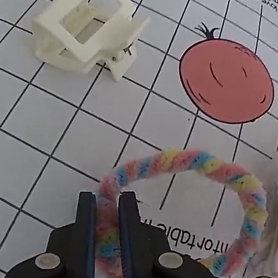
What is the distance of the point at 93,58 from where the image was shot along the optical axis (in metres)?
0.147

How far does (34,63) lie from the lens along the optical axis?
0.157 metres

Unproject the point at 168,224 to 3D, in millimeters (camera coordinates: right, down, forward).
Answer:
(15, 41, 147)

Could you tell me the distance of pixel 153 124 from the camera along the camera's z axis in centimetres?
16.3

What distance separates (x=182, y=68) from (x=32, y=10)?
0.320 feet

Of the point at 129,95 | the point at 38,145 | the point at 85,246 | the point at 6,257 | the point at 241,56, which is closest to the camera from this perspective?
the point at 85,246

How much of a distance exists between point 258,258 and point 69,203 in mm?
99

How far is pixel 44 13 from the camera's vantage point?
5.25 inches

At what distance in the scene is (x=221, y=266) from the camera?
0.127 m

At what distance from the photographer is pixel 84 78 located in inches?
6.36

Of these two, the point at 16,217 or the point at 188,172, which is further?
the point at 188,172

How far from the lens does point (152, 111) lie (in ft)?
0.543

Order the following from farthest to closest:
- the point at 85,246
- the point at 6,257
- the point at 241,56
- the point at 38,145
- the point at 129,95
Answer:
the point at 241,56 > the point at 129,95 > the point at 38,145 > the point at 6,257 > the point at 85,246

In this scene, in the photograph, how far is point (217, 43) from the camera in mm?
197

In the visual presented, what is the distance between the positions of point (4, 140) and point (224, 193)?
11.6 centimetres

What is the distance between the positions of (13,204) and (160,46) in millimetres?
123

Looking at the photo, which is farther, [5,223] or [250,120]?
[250,120]

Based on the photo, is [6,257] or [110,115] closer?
[6,257]

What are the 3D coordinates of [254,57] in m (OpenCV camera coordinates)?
(0.082, -0.056, 0.203)

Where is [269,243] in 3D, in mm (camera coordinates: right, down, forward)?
(66, 53, 140)

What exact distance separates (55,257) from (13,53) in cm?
12.0

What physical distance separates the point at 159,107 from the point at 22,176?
0.080 metres

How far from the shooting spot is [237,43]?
0.203 m
